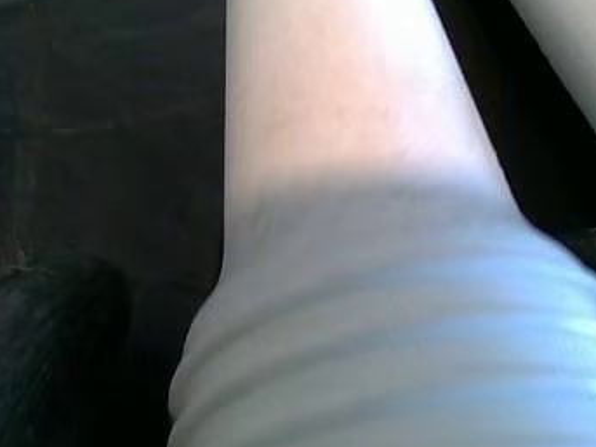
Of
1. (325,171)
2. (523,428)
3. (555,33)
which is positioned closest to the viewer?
(523,428)

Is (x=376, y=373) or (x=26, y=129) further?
(x=26, y=129)

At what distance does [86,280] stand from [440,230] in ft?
0.133

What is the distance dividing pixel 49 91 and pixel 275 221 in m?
0.099

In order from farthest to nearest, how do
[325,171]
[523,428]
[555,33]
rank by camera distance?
[555,33], [325,171], [523,428]

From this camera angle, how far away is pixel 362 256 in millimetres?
65

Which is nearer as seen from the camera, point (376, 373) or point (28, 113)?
point (376, 373)

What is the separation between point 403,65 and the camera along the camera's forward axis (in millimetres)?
89

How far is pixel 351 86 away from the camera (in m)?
0.085

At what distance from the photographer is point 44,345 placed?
68 mm

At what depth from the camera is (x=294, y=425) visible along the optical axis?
59 millimetres

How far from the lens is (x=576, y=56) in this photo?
0.114 meters

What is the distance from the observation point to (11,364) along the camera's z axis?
6.4 centimetres

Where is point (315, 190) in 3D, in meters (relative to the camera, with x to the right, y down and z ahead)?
(0.002, -0.004, 0.076)

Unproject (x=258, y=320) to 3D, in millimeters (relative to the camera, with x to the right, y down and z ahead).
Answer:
(-4, 9, 64)

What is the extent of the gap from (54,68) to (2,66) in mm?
12

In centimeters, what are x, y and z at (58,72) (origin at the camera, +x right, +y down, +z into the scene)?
(-5.5, -3.5, 15.8)

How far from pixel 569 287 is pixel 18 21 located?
15.0cm

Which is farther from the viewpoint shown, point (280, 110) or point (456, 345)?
point (280, 110)

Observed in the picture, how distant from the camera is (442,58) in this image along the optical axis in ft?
0.313

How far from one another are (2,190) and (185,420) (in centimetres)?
8.8

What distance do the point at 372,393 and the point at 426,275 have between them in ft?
0.037

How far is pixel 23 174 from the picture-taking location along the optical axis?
0.451 ft
